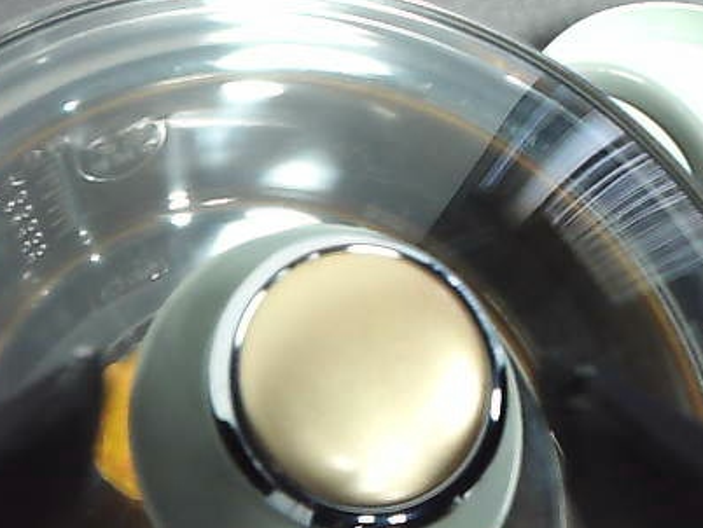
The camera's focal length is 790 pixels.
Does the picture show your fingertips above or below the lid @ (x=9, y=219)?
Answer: Below.
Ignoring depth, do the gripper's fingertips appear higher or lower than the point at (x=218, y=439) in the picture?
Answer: Higher.
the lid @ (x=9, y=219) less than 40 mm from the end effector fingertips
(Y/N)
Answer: N.
